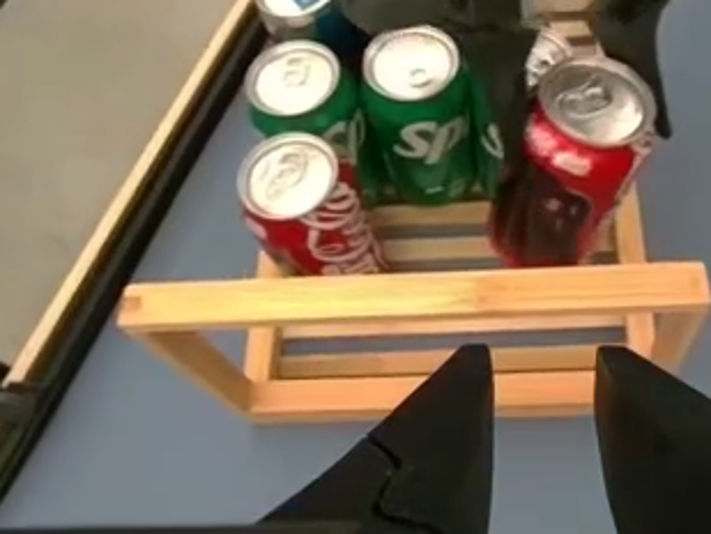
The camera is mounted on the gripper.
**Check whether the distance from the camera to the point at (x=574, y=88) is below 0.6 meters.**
yes

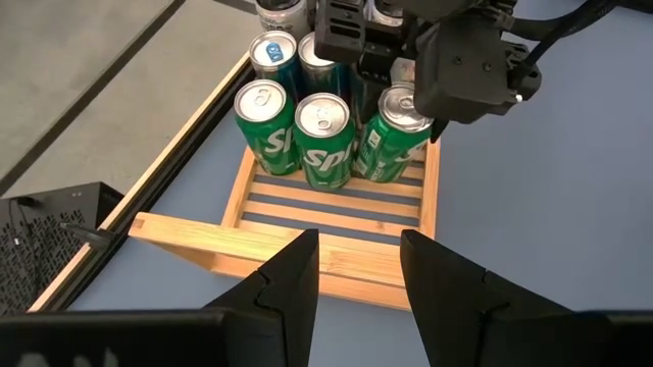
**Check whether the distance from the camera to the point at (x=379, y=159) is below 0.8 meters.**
yes

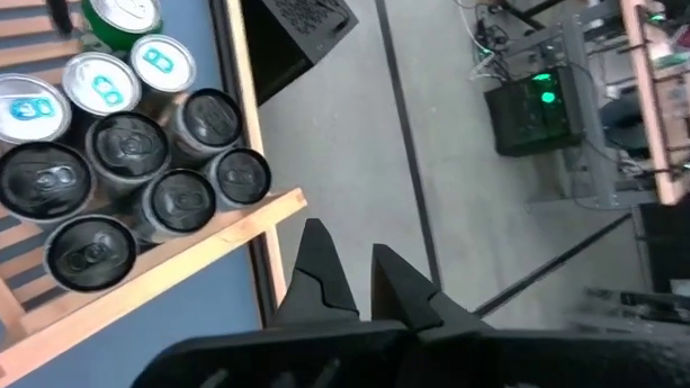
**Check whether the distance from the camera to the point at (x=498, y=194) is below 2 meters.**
no

